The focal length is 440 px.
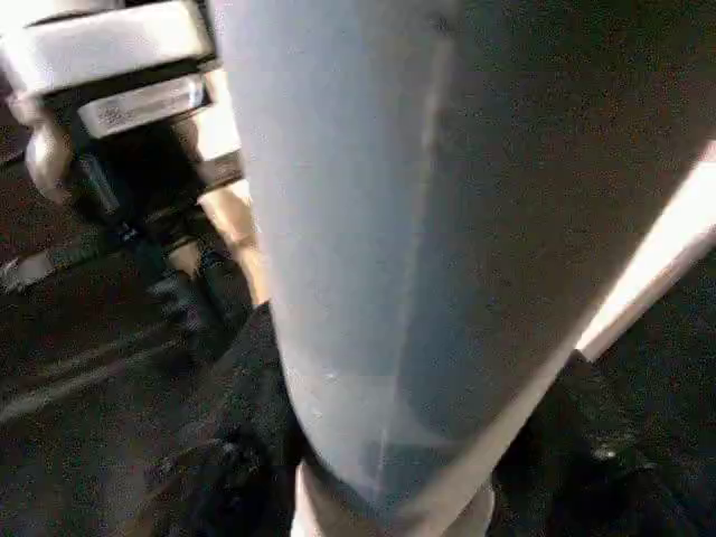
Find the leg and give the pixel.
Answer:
[369,224]

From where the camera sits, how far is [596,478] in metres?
0.065
